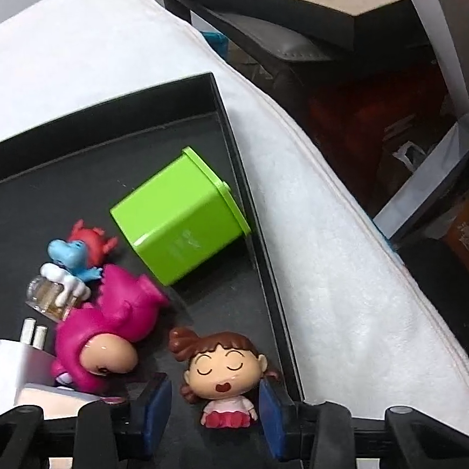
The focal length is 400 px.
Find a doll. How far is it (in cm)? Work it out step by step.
Location: (226, 365)
Edges: (215, 427), (224, 331)
Apparent size = √((224 − 215)² + (427 − 331)²) = 96 px
Actual size ≈ 4.1 cm
Distance from the camera = focal length × actual size ÷ apparent size = 400 × 4.1 ÷ 96 = 17.1 cm
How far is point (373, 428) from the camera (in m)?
0.09
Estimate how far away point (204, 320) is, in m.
0.20
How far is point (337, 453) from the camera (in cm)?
7.0
